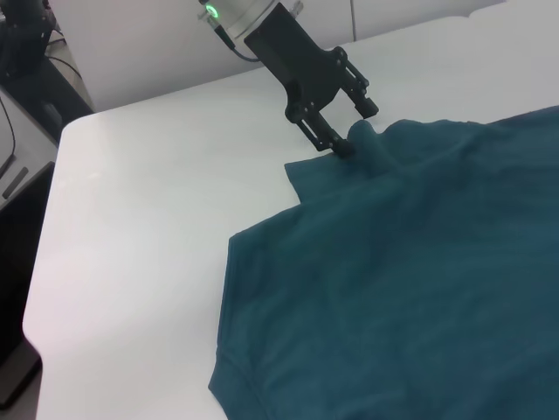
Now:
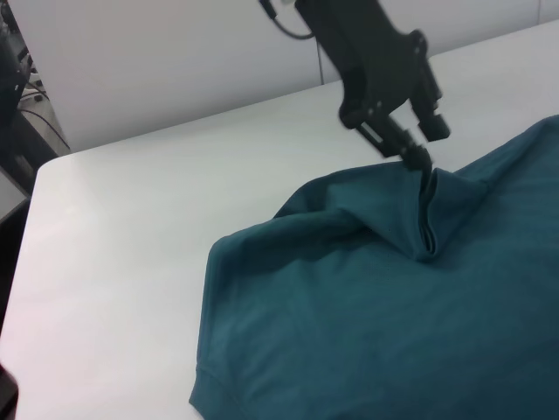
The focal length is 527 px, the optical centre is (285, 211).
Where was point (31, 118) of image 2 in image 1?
[58, 65]
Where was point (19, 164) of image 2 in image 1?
[48, 112]
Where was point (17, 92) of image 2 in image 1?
[44, 39]
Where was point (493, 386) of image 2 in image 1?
[519, 390]
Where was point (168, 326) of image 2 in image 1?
[189, 306]
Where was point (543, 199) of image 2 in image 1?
out of view
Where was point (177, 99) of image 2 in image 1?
[202, 57]
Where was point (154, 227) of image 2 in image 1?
[176, 197]
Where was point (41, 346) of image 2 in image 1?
[65, 320]
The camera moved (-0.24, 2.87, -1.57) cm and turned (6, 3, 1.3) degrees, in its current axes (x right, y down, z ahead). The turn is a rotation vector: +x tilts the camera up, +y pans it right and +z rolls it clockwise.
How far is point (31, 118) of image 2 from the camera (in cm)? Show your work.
In image 1: (58, 65)
Lens distortion: small
With the camera's turn undone = (58, 65) rotated by (-6, -3, -1.3) degrees = (27, 126)
Shift in y = 126 − 118 = 8 px, too small to triangulate
Estimated depth ≈ 175.5 cm
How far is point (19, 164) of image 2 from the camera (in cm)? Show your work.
In image 1: (48, 112)
Lens distortion: small
With the camera's turn undone = (48, 112) rotated by (-6, -3, -1.3) degrees = (16, 172)
Shift in y = 172 − 164 = 8 px, too small to triangulate
Estimated depth ≈ 164.4 cm
